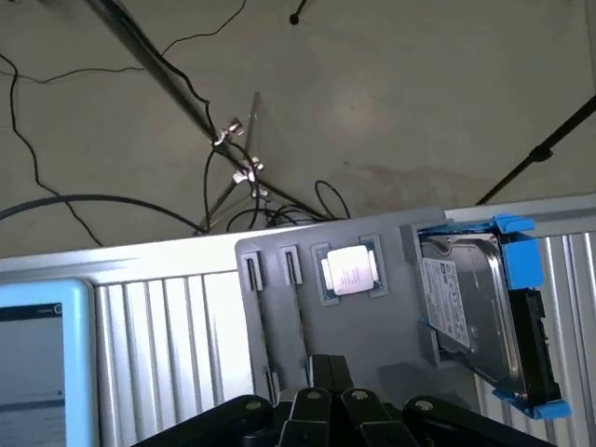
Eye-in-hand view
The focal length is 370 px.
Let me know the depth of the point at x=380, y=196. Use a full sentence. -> The distance from the camera to the point at x=380, y=196 is 123.6 centimeters.
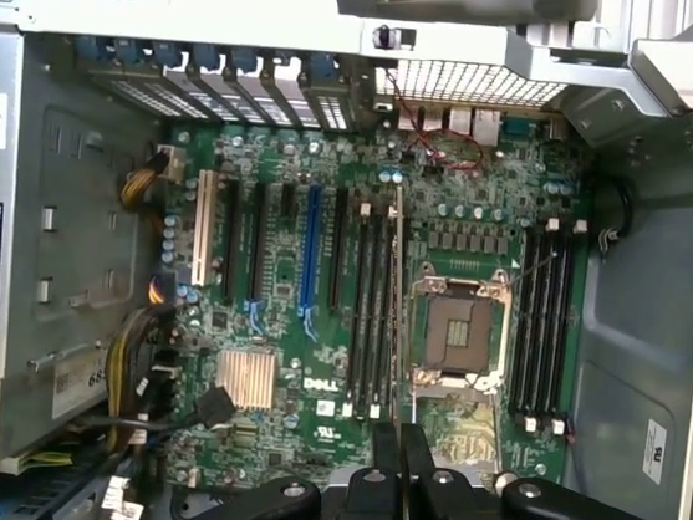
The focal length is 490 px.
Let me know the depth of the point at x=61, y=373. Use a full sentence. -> The distance from the camera to the point at x=61, y=373 is 28.6 centimeters.
